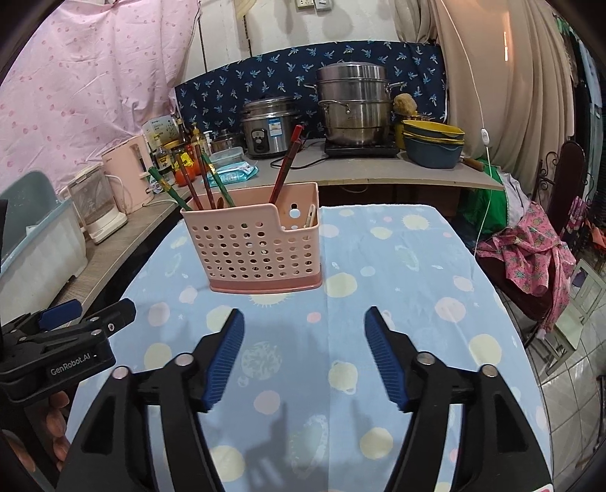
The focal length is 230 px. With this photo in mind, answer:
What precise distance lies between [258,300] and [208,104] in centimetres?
122.1

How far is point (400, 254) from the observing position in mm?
391

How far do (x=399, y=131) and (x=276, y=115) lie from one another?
51.5 cm

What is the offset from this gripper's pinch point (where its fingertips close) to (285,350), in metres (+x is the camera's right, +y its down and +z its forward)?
(-0.025, 0.081, 0.142)

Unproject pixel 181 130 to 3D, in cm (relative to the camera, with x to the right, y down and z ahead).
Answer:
(-63.9, -64.4, 97.0)

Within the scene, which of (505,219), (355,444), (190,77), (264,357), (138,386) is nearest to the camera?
(138,386)

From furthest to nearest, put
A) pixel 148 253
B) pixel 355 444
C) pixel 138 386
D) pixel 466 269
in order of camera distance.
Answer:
pixel 148 253 → pixel 466 269 → pixel 355 444 → pixel 138 386

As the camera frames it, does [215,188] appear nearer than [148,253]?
No

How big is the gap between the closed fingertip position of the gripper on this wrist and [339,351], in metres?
0.159

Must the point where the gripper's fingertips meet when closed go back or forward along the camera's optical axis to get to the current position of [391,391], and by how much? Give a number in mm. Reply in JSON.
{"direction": "back", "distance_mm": 61}

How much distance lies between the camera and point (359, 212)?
0.521 m

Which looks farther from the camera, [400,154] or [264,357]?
[400,154]

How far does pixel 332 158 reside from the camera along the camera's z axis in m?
0.820

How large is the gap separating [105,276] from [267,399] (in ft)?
1.402

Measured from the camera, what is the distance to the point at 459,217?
0.790 meters

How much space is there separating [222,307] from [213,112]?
1202 mm

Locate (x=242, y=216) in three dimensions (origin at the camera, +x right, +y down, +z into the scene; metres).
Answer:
(-0.076, -0.046, 0.278)

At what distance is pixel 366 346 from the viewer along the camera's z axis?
261 millimetres

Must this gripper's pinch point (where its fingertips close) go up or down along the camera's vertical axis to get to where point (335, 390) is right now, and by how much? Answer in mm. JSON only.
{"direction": "down", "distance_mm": 112}

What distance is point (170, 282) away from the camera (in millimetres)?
385

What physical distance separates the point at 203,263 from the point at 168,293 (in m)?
0.105

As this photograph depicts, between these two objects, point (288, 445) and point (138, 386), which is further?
point (288, 445)

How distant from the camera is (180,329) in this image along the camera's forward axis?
30.3 centimetres

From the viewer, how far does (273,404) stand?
21.7cm

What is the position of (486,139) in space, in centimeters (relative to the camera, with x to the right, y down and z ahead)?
(64.5, -41.0, 56.8)

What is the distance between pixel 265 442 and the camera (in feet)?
0.595

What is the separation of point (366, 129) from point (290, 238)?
2.151 feet
